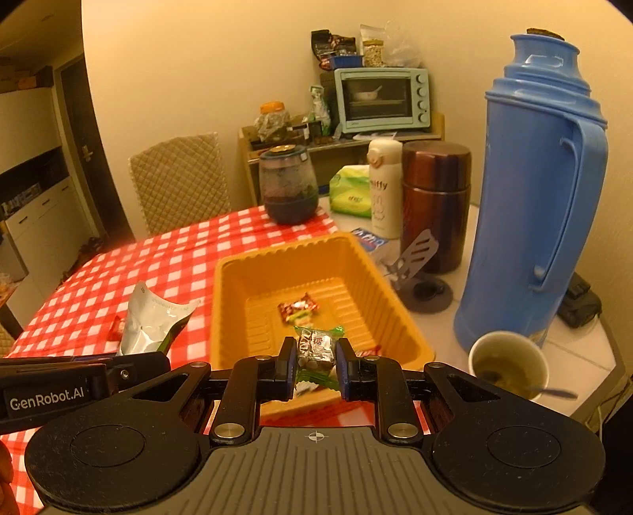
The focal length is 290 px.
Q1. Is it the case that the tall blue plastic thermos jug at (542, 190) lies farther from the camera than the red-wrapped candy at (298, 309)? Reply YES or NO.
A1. NO

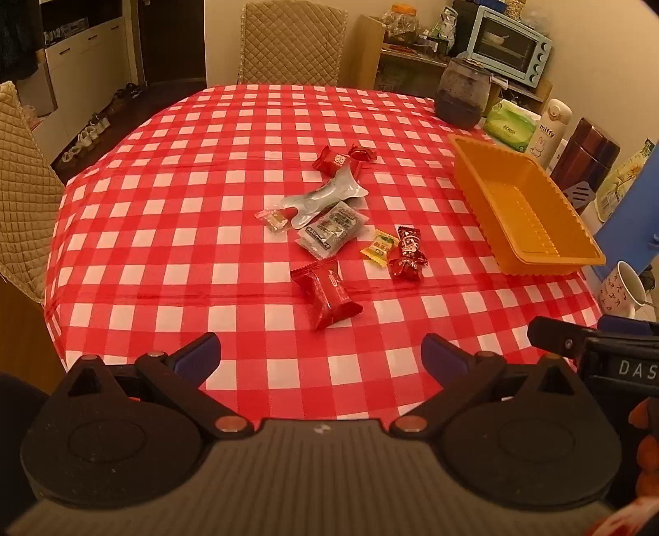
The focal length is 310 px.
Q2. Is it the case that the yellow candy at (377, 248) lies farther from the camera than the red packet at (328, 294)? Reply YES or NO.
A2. YES

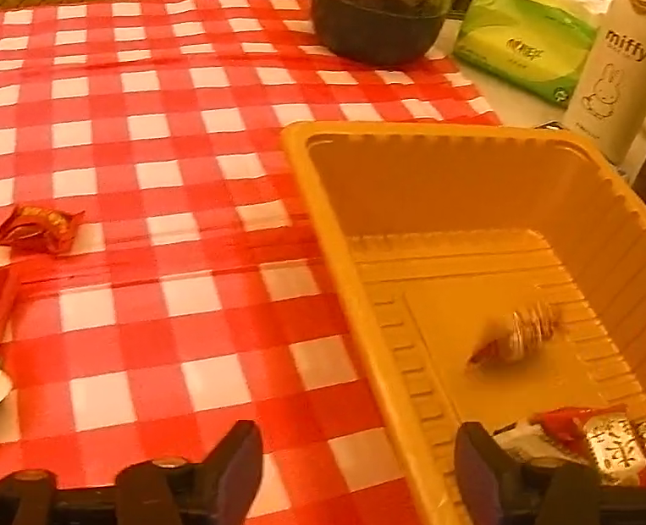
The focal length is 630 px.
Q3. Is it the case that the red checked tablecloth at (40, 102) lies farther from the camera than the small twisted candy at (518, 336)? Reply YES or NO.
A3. YES

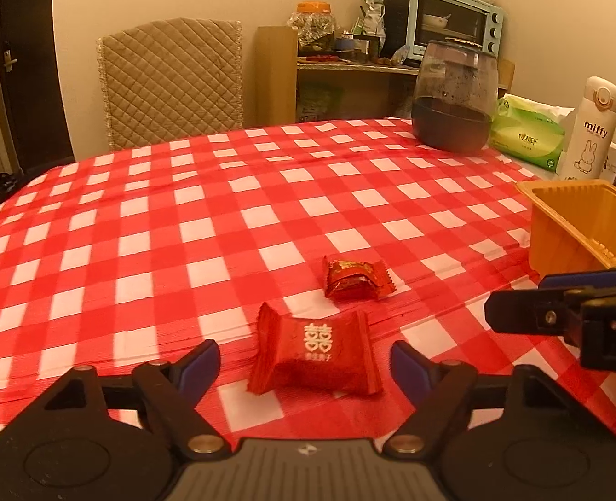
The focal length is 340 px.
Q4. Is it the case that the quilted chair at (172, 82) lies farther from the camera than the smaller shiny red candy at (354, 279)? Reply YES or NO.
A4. YES

